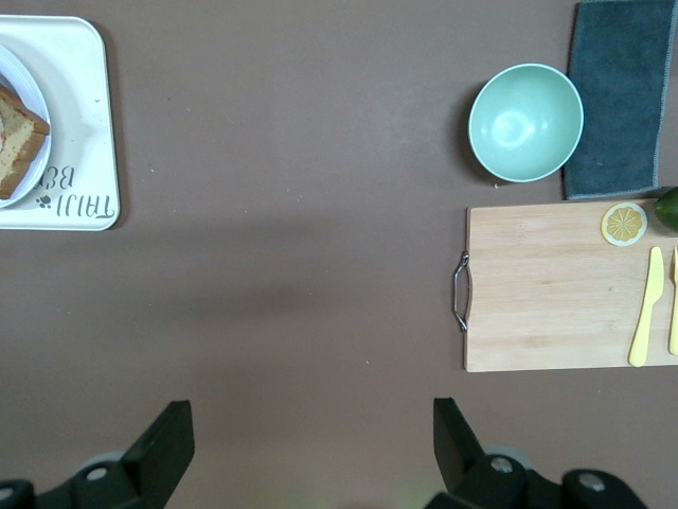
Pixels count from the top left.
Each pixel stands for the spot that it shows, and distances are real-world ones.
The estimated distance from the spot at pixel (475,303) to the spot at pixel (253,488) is 45.0cm.
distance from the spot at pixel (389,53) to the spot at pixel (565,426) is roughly 58.9cm
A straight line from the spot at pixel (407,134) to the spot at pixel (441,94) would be 6.4cm long.
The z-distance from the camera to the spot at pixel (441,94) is 52.2cm.
